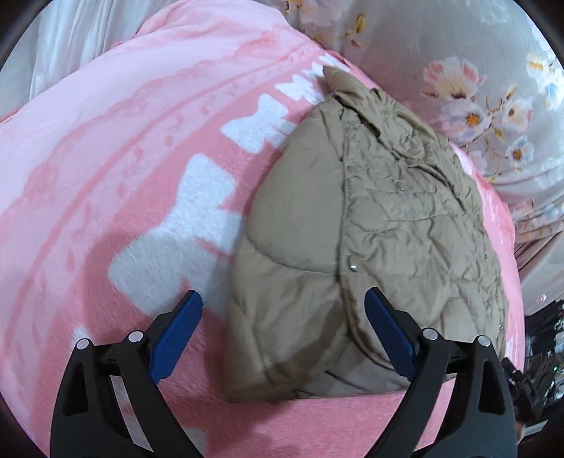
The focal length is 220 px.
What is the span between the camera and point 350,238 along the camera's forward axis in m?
0.151

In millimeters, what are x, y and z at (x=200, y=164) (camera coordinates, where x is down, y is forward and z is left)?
(-49, 155, 63)

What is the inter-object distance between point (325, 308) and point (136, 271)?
0.377 feet

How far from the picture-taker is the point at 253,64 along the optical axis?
0.302 m

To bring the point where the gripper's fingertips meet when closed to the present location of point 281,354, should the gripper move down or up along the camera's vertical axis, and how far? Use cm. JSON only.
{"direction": "down", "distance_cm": 3.2}

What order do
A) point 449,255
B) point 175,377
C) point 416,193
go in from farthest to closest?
point 416,193, point 449,255, point 175,377

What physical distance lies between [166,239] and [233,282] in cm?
5.0

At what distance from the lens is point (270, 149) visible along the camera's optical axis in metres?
0.196

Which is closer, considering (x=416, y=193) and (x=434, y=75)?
(x=416, y=193)

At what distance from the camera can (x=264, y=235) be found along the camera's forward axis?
0.426 ft

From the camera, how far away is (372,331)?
0.113 m

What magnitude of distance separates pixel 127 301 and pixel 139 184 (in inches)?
3.16

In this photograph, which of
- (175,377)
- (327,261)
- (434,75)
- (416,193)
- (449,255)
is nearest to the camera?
(175,377)

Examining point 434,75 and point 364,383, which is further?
point 434,75

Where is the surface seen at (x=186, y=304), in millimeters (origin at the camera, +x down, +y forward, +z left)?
(36, 91, 45)

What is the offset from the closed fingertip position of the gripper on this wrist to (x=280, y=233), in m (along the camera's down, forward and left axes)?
(-0.032, 0.002, 0.001)

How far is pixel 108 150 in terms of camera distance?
0.412 ft

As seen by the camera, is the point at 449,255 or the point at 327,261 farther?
the point at 449,255

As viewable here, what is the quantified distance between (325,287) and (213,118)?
18.2 cm

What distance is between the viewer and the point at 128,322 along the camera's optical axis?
8.9cm

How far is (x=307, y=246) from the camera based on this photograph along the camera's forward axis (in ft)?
0.447

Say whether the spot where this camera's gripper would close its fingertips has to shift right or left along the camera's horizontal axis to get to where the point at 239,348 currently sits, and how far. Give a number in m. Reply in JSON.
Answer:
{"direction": "left", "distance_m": 0.022}

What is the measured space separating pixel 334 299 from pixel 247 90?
0.861 ft

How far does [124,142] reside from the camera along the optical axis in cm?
13.5

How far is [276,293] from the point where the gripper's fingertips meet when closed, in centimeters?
1.3

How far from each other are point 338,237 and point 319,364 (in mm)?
84

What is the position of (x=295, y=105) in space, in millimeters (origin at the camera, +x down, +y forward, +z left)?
(-166, 261, -18)
